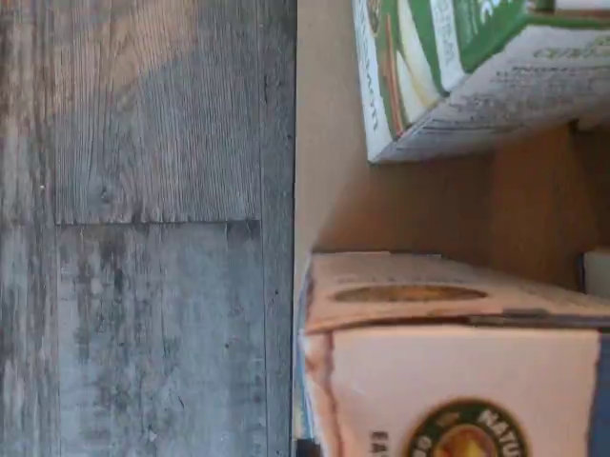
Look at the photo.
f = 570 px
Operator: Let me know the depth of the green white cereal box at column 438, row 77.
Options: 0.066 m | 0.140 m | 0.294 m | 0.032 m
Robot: 0.140 m
